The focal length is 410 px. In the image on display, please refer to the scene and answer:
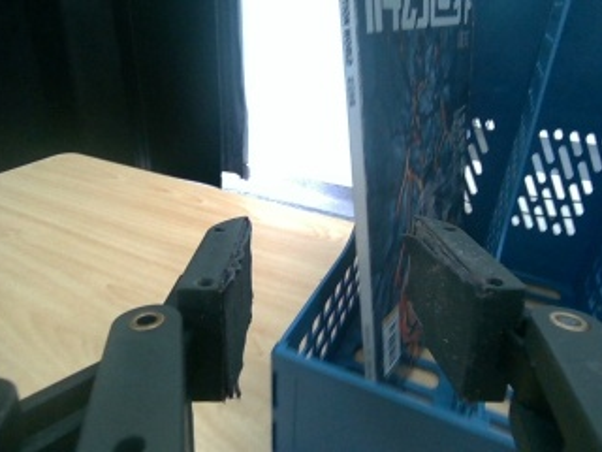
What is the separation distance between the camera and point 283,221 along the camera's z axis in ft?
1.50

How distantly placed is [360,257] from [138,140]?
1.54 meters

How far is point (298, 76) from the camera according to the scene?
1.80m

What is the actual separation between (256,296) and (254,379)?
0.09 metres

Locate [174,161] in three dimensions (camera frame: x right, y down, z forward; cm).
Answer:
(-50.5, -25.8, 161.8)

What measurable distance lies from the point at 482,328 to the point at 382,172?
5.16 inches

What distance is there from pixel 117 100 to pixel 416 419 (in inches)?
63.66

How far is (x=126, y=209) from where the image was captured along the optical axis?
0.47m

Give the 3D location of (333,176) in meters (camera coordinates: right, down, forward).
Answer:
(0.154, -0.234, 1.926)

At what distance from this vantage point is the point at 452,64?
0.27 meters

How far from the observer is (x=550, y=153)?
320 millimetres

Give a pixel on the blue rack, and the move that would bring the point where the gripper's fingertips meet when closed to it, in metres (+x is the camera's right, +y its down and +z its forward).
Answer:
(388, 403), offset (0.027, 0.063, 0.048)

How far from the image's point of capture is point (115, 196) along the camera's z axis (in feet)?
1.64

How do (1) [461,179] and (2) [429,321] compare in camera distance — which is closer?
(2) [429,321]

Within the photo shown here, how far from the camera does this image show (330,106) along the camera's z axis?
1798mm

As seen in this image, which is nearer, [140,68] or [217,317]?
[217,317]

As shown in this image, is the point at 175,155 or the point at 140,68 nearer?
the point at 140,68

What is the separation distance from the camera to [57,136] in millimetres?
1361
